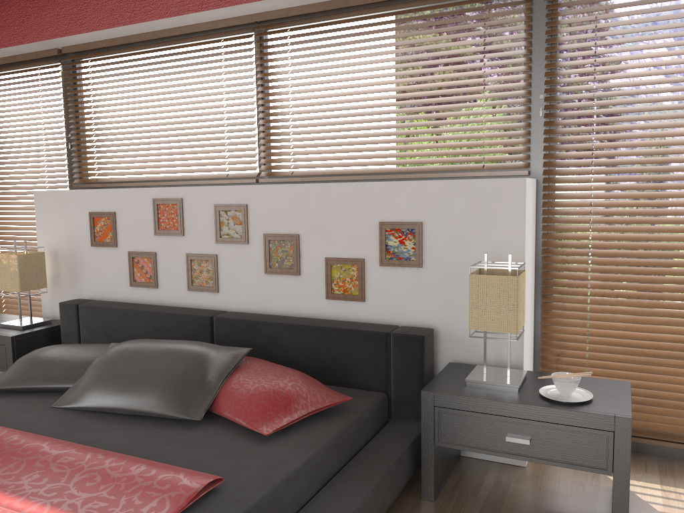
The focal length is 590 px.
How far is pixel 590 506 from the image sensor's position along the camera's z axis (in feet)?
7.08

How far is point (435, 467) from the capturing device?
221 centimetres

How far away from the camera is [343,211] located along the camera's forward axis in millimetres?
2732

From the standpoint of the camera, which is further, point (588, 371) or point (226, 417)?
point (588, 371)

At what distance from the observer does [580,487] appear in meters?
2.29

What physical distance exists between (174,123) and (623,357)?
2.64 meters

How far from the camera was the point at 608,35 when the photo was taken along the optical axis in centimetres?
243

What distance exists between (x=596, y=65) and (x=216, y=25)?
1953 mm

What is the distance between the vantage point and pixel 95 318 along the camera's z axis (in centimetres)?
323

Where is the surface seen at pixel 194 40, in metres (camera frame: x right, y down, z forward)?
(-0.84, -1.23, 3.37)

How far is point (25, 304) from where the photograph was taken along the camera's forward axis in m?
4.16

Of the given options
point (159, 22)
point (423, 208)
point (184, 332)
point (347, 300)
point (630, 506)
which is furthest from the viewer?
point (159, 22)

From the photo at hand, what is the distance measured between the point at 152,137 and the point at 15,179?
49.3 inches

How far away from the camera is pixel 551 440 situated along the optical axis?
6.58 ft

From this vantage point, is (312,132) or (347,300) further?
(312,132)

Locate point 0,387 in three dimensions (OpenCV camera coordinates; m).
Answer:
(-1.47, 0.56, 2.55)

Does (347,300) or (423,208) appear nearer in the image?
(423,208)

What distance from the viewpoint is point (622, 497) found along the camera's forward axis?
6.30 ft

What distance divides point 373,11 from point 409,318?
1.48 meters

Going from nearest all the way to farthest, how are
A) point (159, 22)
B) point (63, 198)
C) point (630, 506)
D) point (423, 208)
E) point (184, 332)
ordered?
point (630, 506)
point (423, 208)
point (184, 332)
point (159, 22)
point (63, 198)

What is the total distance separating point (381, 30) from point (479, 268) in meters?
1.29

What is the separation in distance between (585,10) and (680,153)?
0.71m

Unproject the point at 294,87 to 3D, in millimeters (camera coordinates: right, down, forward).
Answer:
(-251, -898, 3154)
